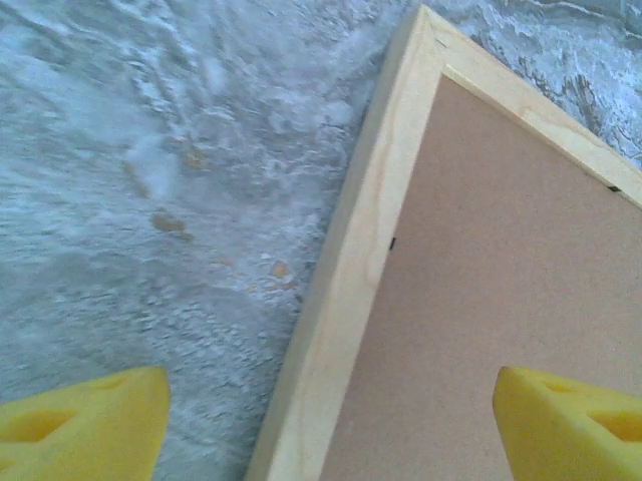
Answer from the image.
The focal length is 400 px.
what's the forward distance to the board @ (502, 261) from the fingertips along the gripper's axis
6.0 centimetres.

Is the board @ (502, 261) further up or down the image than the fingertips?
Up.

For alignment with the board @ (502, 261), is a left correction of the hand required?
No.

